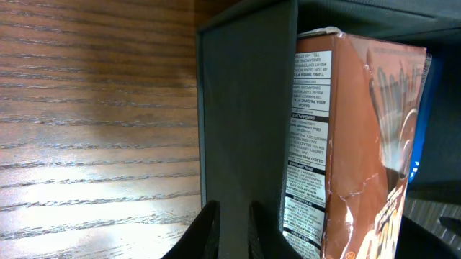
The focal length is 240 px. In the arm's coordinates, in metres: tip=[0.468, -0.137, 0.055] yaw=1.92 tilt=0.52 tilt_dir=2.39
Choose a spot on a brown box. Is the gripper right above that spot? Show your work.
Brown box: pixel (357, 72)
Where the gripper would land: (187, 162)
Error right in the image: about 0.033 m
Error up in the image: about 0.056 m
Image right, in the arm's axes = (cos(yaw), sin(yaw)) = (cos(1.92), sin(1.92)) = (-0.342, 0.940)
Image up, in the arm's axes = (-sin(yaw), cos(yaw)) = (-0.940, -0.342)
Move = error right * image right + error up * image up = 0.033 * (-0.342, 0.940) + 0.056 * (-0.940, -0.342) = (-0.064, 0.012) m
New position = tip + move = (0.468, -0.137) + (-0.064, 0.012) = (0.404, -0.125) m
Distance to move = sqrt((-0.064)^2 + 0.012^2) = 0.065 m
Lined up (within 0.02 m)? 0.065 >= 0.02, so no
